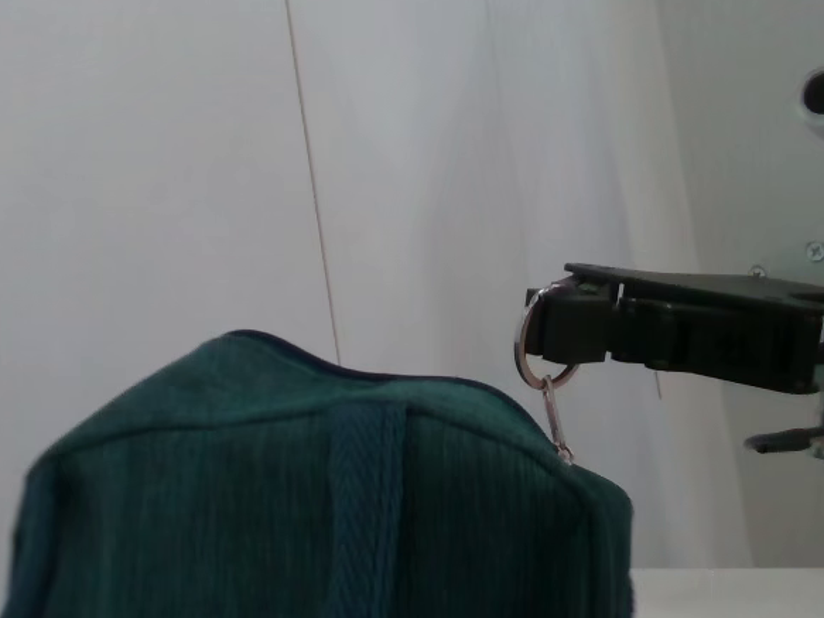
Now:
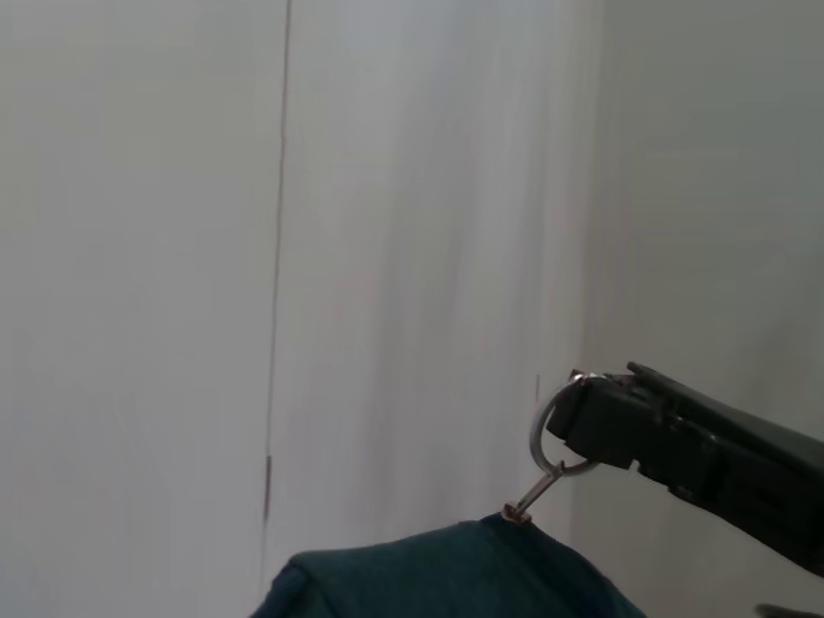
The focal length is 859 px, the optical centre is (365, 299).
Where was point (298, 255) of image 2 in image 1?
[344, 269]
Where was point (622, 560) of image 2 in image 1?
[800, 541]
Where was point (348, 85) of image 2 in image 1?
[365, 122]
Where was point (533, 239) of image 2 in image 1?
[612, 232]
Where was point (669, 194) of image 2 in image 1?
[759, 163]
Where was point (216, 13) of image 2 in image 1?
[227, 86]
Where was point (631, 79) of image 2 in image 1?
[694, 64]
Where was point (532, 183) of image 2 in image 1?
[597, 179]
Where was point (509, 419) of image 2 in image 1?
[623, 405]
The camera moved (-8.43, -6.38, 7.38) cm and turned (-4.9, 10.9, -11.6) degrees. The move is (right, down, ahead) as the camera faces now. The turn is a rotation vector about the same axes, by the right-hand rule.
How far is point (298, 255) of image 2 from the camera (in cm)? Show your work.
Match in image 1: (344, 269)
Lens distortion: small
Without the rotation = (344, 269) rotated by (4.9, -10.9, 11.6) degrees = (192, 173)
Shift in x = 192 − 298 = -106 px
Pixels from centre = 192 − 365 = -173 px
Depth = (focal length × move right − pixels from centre × move ahead) / shift = (859 × (-8.43) − (-173) × 7.38) / (-106) = (-7241.37 − (-1276.74)) / (-106) = -5964.63 / (-106) = 56.3 cm
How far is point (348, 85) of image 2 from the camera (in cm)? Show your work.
Match in image 1: (365, 122)
Lens distortion: small
Without the rotation = (365, 122) rotated by (4.9, -10.9, 11.6) degrees = (244, 28)
Shift in x = 244 − 348 = -104 px
Pixels from centre = 244 − 365 = -121 px
Depth = (focal length × move right − pixels from centre × move ahead) / shift = (859 × (-8.43) − (-121) × 7.38) / (-104) = (-7241.37 − (-892.98)) / (-104) = -6348.39 / (-104) = 61.0 cm
